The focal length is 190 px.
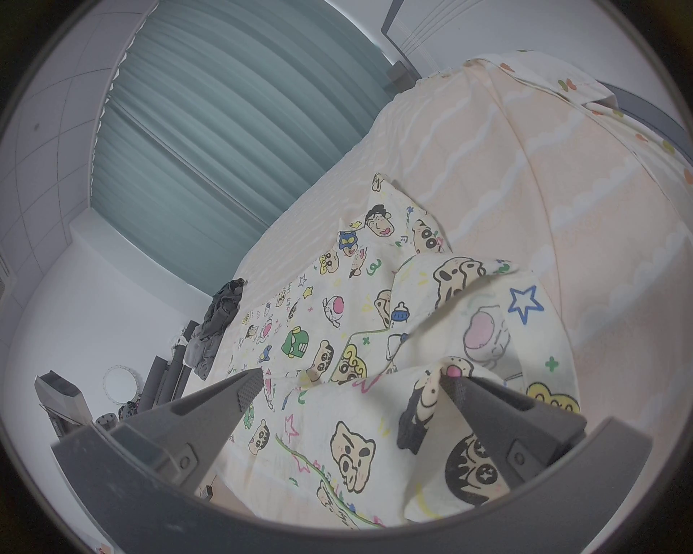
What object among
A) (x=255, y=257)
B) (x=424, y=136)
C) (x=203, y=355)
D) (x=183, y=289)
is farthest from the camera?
(x=183, y=289)

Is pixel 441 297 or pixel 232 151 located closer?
pixel 441 297

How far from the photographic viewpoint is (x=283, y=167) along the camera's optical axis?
1.368m

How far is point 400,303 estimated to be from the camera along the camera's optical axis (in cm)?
16.0

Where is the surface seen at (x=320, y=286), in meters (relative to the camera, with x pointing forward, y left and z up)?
(0.302, 0.040, -0.016)

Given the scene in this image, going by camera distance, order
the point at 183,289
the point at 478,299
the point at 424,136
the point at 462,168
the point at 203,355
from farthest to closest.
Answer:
1. the point at 183,289
2. the point at 203,355
3. the point at 424,136
4. the point at 462,168
5. the point at 478,299

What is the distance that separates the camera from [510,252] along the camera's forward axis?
4.46 inches

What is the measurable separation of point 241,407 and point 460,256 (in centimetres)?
16.6

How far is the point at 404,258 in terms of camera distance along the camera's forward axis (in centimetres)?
20.9

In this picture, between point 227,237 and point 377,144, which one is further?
point 227,237

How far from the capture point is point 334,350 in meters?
0.212

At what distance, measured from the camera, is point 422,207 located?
0.219m

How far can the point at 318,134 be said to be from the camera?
3.974ft

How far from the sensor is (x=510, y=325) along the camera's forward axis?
0.095 m

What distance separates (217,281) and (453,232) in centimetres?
267.3

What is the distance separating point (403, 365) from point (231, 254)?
224.0cm

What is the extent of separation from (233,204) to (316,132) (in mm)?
985

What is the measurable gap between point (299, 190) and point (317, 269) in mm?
1437

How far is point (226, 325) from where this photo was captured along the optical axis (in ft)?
2.214

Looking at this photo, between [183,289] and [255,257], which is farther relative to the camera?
[183,289]

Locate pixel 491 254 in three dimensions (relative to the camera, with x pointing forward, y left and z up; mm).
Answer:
(129, -119, 19)

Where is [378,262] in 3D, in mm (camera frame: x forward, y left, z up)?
(205, -37, 16)

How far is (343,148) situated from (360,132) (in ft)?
0.577
